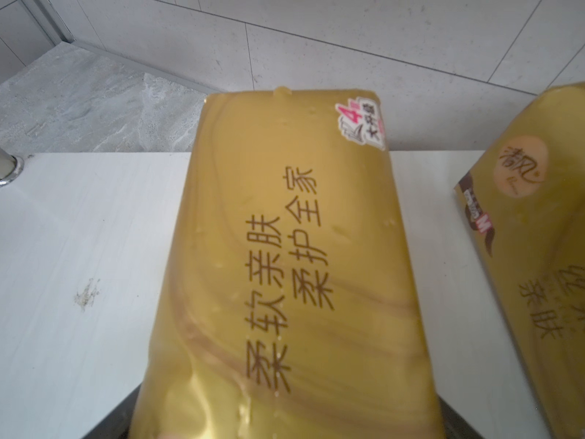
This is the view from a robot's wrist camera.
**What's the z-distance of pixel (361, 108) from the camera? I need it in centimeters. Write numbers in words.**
Ten centimetres.

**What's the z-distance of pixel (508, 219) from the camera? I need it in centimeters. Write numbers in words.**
Twelve centimetres.

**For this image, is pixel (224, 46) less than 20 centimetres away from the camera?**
Nope.

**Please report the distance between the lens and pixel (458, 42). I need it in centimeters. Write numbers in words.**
Twenty-one centimetres.

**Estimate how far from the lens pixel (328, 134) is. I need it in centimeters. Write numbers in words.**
Nine centimetres.

